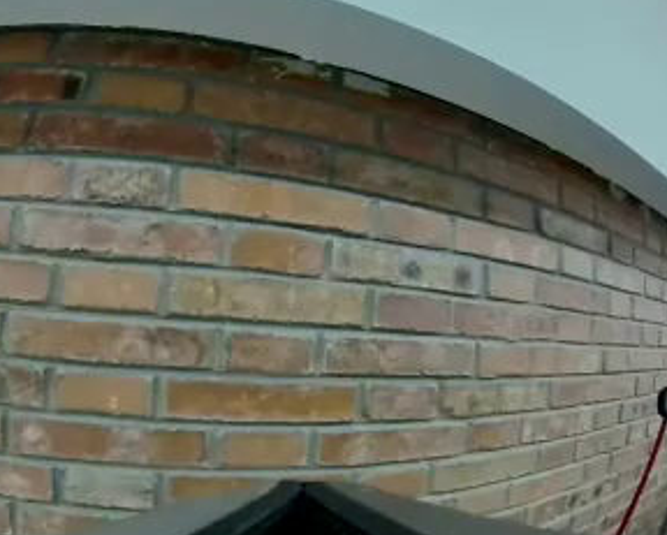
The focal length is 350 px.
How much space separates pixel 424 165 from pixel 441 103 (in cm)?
11.1

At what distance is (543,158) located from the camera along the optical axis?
0.574m

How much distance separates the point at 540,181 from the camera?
0.566 meters

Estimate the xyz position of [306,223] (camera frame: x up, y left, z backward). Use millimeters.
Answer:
(52, 31, -409)

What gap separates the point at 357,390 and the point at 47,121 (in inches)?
19.23

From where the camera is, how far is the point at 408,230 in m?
0.459

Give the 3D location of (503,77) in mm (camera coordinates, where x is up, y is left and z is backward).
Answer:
(225, -201, -381)

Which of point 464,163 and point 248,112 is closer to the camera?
point 248,112

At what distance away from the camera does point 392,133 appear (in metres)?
0.464

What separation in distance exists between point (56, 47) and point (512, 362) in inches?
30.02

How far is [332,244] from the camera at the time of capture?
42.0cm

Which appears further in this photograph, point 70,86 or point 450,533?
point 70,86

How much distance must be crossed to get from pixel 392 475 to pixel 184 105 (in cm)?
53.6

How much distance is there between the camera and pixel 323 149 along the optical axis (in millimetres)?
426

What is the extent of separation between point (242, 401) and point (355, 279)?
198 millimetres

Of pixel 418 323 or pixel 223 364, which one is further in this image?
pixel 418 323

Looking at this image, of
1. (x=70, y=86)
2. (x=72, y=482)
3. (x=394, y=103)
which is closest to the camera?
(x=72, y=482)

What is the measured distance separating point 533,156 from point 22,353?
782 millimetres

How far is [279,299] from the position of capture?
15.31 inches

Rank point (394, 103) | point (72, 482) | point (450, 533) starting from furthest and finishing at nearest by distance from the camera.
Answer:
point (394, 103), point (72, 482), point (450, 533)

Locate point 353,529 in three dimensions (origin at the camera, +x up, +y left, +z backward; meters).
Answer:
(-0.062, -0.006, -0.070)

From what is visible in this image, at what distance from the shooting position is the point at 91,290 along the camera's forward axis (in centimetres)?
31.6

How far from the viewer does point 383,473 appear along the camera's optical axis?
1.362 ft
